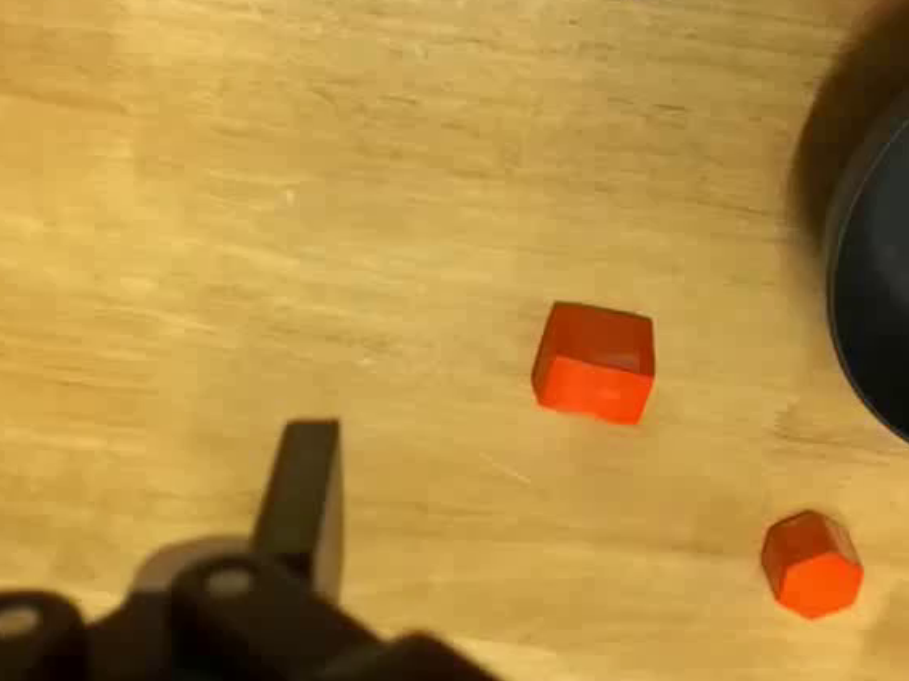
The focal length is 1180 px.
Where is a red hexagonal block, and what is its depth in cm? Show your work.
Pixel: (810, 566)
Opposite edges: (792, 513), (829, 615)
Span in pixels = √((829 − 792)² + (615 − 513)²) = 109 px
Actual span ≈ 4.7 cm
Distance = focal length × actual span / span in pixels = 1180 × 4.7 / 109 = 50.9 cm
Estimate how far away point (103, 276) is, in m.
0.457
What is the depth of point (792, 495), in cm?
51.3
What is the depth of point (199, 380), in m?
0.482
